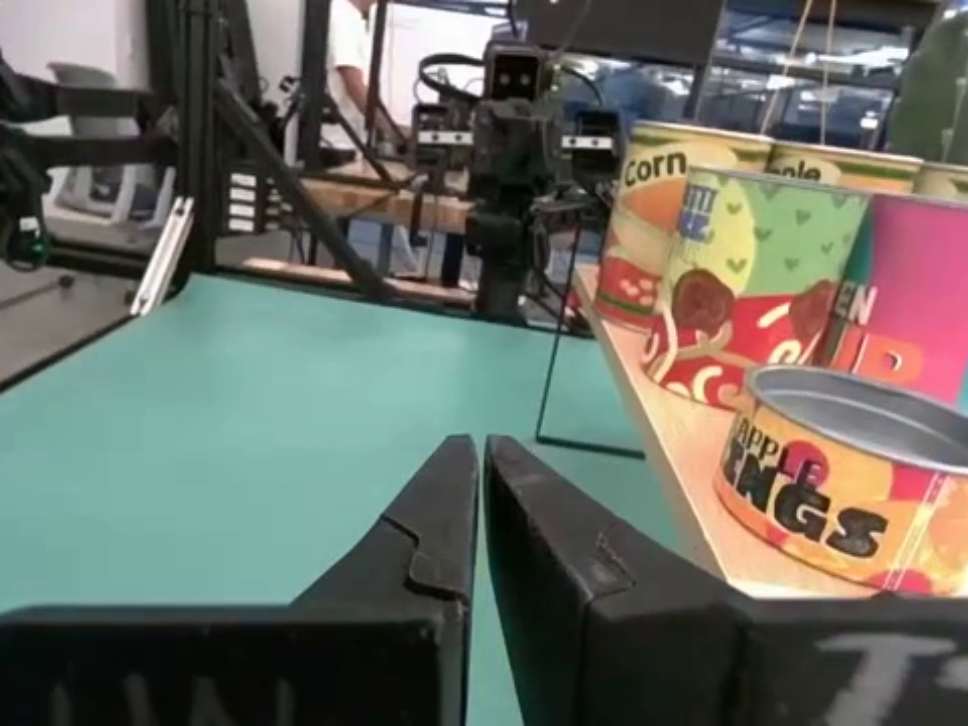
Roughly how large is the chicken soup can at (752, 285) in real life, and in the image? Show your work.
True size ≈ 8.3 cm
Edge pixels: (720, 405), (781, 178)
Size in pixels = √((781 - 720)² + (405 - 178)²) = 235 px
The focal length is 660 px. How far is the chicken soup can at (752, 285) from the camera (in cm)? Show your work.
Depth = focal length × true size / size in pixels = 660 × 8.3 / 235 = 23.3 cm
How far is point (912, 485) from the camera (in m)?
0.138
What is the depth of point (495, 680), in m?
0.304
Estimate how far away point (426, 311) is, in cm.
86.0
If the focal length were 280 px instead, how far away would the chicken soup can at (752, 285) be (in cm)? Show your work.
Depth = focal length × true size / size in pixels = 280 × 8.3 / 235 = 9.9 cm
